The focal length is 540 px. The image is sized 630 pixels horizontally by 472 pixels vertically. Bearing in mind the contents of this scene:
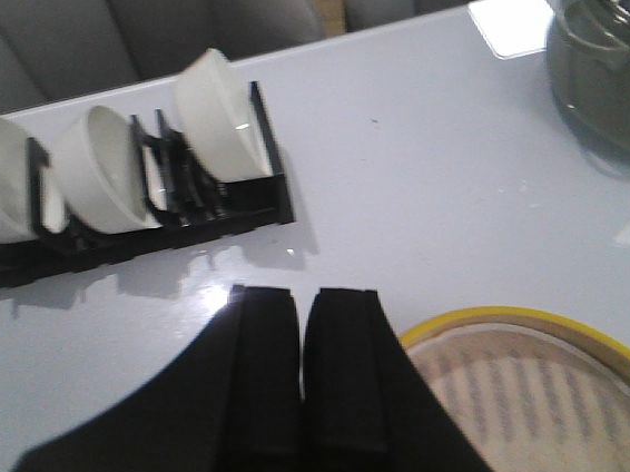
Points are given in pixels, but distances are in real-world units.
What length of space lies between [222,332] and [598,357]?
323 millimetres

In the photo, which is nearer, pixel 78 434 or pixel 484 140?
pixel 78 434

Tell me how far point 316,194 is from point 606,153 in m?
0.292

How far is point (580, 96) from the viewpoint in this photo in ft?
1.735

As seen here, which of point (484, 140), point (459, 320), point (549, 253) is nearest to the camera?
point (459, 320)

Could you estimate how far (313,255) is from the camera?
51.4cm

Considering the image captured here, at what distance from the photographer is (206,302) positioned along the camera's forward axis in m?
0.497

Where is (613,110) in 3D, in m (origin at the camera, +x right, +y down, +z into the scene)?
(0.272, -0.114, 0.501)

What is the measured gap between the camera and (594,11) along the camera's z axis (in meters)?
0.466

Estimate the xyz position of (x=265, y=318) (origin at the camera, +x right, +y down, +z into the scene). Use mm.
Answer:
(-9, 16, 104)

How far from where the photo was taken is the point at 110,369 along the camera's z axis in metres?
0.473

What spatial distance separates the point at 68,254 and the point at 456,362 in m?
0.348

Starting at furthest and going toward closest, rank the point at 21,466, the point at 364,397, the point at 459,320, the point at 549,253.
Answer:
1. the point at 549,253
2. the point at 459,320
3. the point at 364,397
4. the point at 21,466

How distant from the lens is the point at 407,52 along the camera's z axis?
63.2 cm

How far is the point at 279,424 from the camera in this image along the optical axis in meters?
0.078

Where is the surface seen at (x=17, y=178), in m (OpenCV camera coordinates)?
(-0.259, -0.050, 0.472)

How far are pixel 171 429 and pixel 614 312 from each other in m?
0.488

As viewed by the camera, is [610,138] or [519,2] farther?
[519,2]

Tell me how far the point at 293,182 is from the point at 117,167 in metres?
0.172

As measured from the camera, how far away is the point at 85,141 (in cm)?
42.9

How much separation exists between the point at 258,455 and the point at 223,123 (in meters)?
0.371

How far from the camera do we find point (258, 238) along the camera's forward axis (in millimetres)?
526

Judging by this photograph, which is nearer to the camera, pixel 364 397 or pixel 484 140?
pixel 364 397
